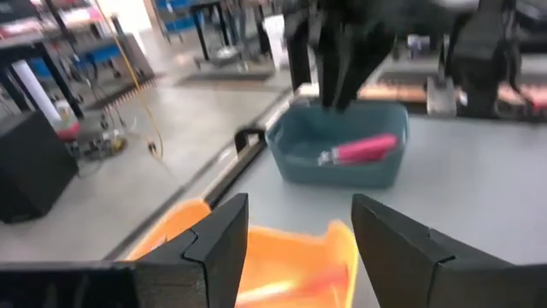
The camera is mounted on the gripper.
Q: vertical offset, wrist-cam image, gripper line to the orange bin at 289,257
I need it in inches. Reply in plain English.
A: In the wrist camera image, the vertical offset of the orange bin at 289,257 from the gripper's pointing line is 5.9 inches down.
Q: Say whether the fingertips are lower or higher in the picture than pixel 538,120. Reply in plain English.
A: In the picture, the fingertips appear lower than pixel 538,120.
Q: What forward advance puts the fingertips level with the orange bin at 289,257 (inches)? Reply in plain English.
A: The approach depth from the fingertips to the orange bin at 289,257 is about 5.8 inches.
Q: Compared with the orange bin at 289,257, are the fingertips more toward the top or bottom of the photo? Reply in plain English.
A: The fingertips are nearer the top of the photo than the orange bin at 289,257.
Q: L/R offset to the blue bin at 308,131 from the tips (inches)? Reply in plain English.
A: Lining my fingers up with the blue bin at 308,131 takes a sideways move of 1.9 inches right.
